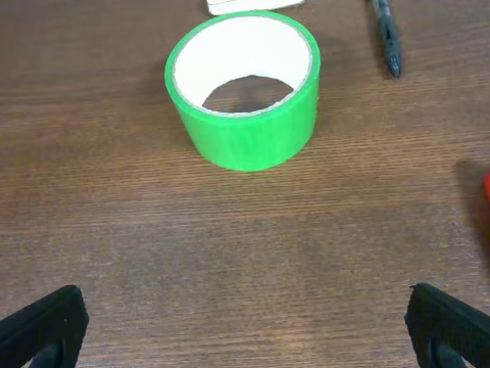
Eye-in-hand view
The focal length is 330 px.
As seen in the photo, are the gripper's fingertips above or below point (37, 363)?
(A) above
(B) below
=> (A)
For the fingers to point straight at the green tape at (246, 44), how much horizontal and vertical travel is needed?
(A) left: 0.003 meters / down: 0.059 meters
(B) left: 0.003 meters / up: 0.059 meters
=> (B)
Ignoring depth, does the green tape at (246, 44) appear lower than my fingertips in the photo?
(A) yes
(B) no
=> (B)
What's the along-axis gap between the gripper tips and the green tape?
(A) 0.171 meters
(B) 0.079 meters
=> (A)
